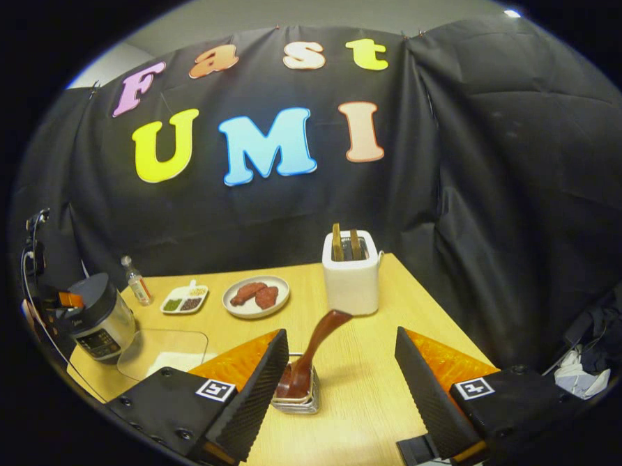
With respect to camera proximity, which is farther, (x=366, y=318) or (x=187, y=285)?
(x=187, y=285)

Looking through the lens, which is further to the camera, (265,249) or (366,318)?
(265,249)

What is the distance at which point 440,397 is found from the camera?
0.172 feet

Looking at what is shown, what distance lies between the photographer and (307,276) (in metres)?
0.727

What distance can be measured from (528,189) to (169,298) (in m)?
1.297

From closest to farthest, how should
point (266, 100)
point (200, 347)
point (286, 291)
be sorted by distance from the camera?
point (200, 347) < point (286, 291) < point (266, 100)

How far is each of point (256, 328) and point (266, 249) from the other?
447 millimetres

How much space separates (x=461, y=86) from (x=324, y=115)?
2.037 ft

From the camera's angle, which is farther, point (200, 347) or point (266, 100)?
point (266, 100)

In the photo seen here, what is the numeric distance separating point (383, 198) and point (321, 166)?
0.997ft

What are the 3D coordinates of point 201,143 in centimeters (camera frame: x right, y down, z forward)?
(-44.9, -39.9, 75.4)

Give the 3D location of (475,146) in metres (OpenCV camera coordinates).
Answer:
(0.621, -0.396, 0.638)

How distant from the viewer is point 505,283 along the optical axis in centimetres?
58.7

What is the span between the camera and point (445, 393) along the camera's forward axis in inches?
2.12

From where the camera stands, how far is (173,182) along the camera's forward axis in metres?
0.771

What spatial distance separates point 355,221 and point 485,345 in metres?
0.855

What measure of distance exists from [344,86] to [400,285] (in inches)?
36.56

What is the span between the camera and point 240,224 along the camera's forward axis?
866 mm

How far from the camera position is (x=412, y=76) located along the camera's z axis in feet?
2.516

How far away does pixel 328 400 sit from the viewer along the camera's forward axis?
0.271 meters

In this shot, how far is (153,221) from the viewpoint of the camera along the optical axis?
795mm

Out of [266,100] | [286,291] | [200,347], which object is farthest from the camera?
[266,100]

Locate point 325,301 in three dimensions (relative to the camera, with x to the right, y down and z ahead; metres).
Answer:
(0.037, 0.208, 0.574)
